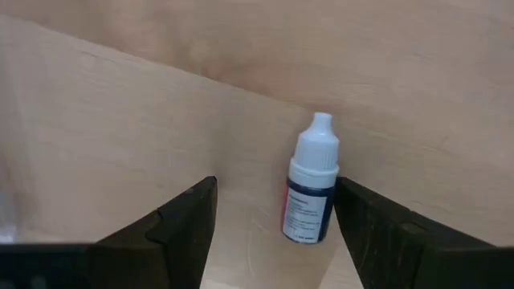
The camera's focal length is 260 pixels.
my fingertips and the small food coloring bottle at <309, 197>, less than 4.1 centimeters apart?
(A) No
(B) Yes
B
